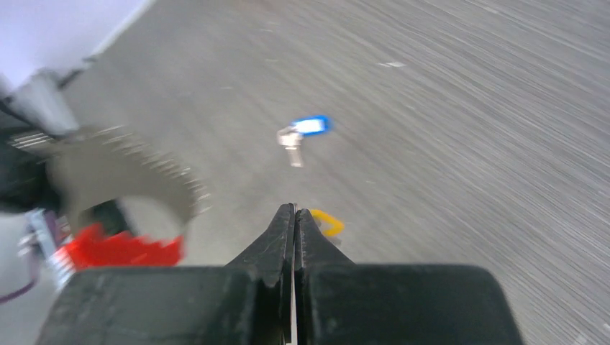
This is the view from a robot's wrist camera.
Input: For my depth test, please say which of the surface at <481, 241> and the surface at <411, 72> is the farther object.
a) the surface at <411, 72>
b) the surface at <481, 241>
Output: a) the surface at <411, 72>
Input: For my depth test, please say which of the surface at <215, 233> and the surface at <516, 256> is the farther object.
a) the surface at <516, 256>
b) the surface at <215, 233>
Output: b) the surface at <215, 233>
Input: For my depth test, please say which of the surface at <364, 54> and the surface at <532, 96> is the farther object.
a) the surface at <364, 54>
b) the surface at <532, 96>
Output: a) the surface at <364, 54>
